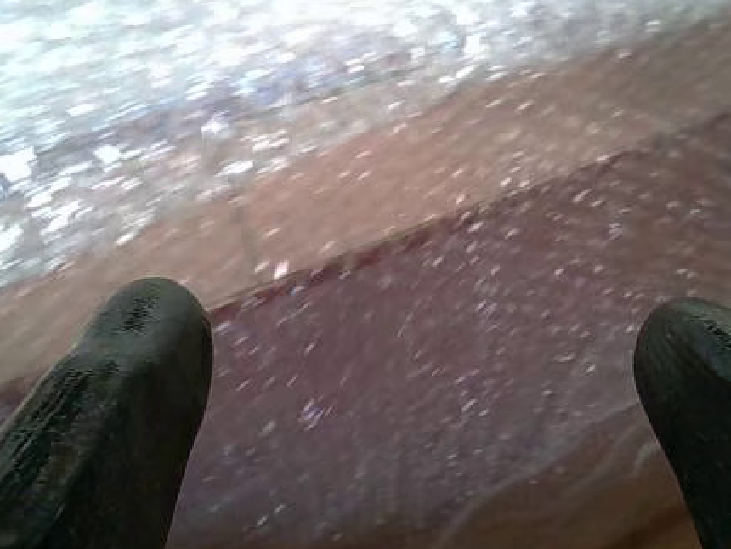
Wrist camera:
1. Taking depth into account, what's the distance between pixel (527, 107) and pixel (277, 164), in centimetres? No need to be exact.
approx. 9 centimetres
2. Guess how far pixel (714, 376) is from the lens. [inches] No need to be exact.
approx. 3 inches
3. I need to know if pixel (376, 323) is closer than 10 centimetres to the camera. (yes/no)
no
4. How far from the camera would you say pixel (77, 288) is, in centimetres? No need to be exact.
approx. 20 centimetres
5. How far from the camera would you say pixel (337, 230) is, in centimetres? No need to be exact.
approx. 23 centimetres
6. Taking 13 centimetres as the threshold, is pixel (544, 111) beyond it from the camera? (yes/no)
yes
